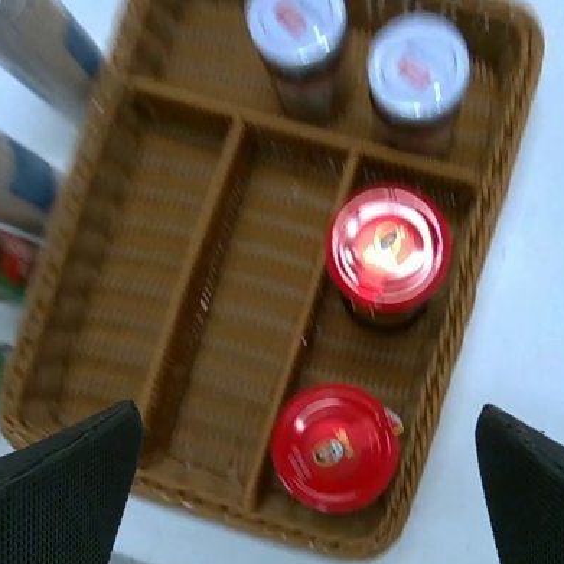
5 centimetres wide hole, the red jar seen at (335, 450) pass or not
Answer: No
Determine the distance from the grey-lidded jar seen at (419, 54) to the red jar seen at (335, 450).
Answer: 24.1 centimetres
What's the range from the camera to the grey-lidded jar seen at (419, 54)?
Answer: 33.8 centimetres
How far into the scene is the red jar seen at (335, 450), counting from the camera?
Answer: 29.1 centimetres
